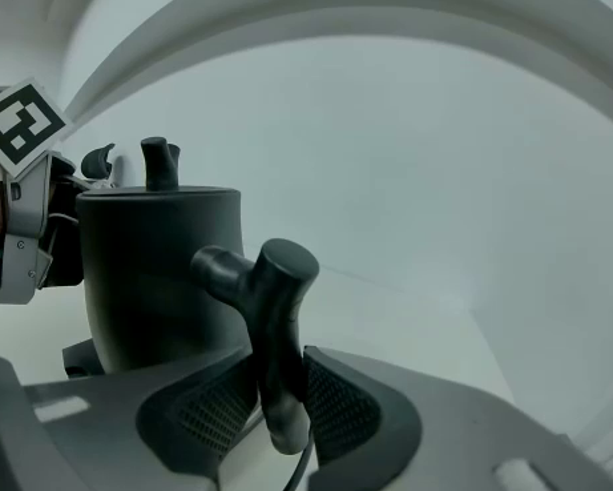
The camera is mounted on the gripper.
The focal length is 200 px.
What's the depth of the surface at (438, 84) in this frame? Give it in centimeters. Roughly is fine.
31 cm
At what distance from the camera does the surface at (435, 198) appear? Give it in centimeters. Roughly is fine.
38 cm
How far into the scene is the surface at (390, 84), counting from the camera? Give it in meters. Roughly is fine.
0.35 m
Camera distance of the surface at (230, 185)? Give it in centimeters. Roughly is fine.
55 cm
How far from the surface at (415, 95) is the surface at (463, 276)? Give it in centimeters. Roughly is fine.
39 cm
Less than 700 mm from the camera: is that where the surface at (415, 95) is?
Yes
